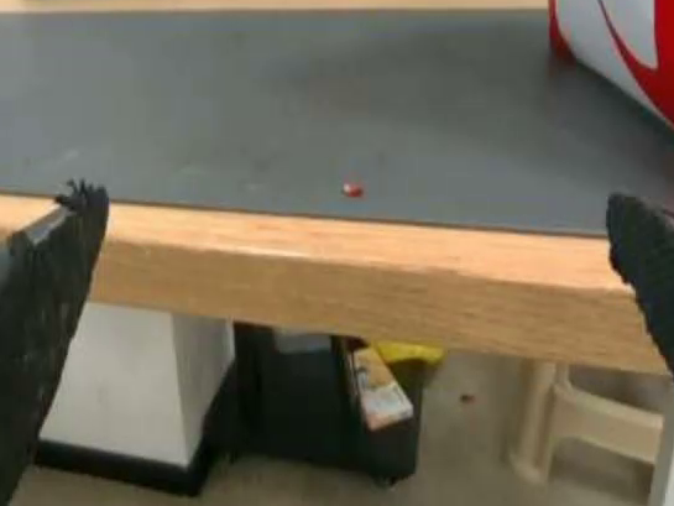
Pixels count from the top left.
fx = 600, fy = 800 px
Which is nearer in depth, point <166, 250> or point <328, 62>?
point <166, 250>

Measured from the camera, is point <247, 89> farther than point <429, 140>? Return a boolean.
true

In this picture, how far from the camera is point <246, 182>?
10.5 in

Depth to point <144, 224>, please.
9.6 in

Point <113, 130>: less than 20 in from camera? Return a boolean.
true

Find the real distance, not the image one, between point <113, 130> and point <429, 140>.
6.8 in

